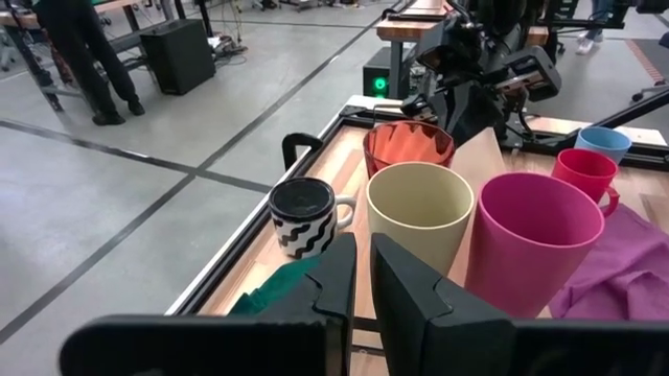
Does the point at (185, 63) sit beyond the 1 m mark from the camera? yes
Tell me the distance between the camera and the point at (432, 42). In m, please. 0.38 m, roughly.
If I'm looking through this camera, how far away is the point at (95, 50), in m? Its depth is about 2.65 m.
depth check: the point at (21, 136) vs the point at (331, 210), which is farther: The point at (21, 136) is the more distant one.
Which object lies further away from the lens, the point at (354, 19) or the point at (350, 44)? The point at (354, 19) is the farther one.
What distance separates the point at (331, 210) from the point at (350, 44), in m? Best guess: 4.20 m.
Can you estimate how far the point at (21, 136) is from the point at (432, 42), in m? Looks like 3.73 m.
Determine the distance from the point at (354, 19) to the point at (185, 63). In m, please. Best guess: 2.92 m.
